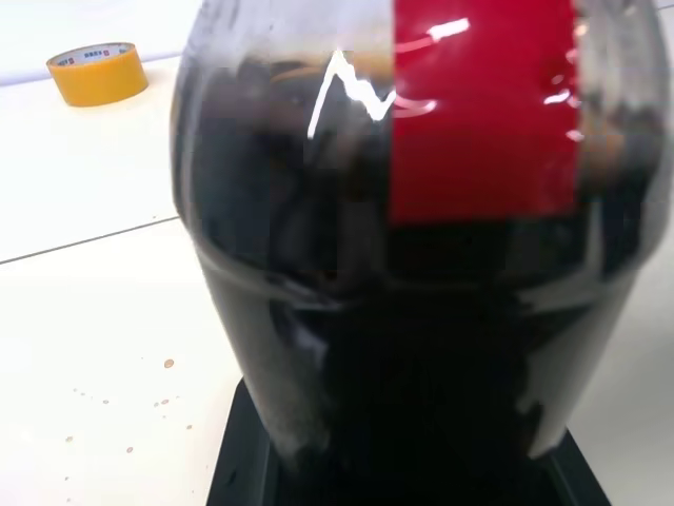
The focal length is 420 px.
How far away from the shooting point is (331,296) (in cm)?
9.3

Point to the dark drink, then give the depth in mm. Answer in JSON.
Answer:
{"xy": [317, 242], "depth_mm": 96}

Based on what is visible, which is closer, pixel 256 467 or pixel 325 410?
pixel 256 467

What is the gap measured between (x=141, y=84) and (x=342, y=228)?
0.465 metres

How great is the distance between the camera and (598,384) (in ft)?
0.514

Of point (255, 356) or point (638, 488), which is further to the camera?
point (638, 488)

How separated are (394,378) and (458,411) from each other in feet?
0.046

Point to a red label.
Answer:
(483, 106)

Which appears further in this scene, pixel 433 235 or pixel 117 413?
pixel 117 413

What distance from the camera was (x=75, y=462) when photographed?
0.481 ft

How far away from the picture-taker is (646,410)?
14.7 cm

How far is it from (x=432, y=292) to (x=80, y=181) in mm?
309

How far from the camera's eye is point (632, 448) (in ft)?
0.454

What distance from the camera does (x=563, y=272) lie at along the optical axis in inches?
4.37

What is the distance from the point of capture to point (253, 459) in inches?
2.46

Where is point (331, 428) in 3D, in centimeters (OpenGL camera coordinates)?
(-0.1, -3.4, -8.3)

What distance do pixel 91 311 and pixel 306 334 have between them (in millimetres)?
161

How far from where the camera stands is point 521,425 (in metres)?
0.086

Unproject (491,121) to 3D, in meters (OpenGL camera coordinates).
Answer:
(0.047, 0.041, -0.128)
